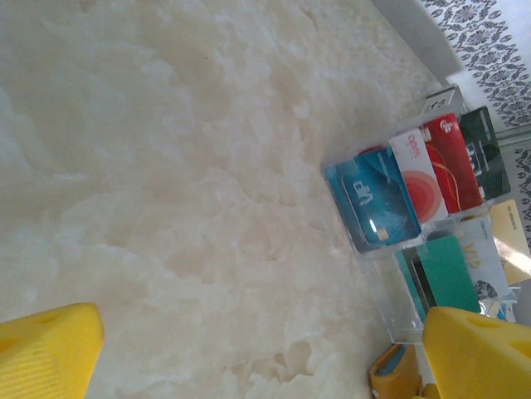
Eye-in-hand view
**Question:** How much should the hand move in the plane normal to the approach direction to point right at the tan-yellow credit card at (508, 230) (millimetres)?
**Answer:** 229mm right, 84mm down.

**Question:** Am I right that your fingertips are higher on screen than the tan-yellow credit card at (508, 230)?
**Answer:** No.

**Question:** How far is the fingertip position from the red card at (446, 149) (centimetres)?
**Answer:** Around 26.6cm.

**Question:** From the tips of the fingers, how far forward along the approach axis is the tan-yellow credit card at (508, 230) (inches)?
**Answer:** Around 7.5in.

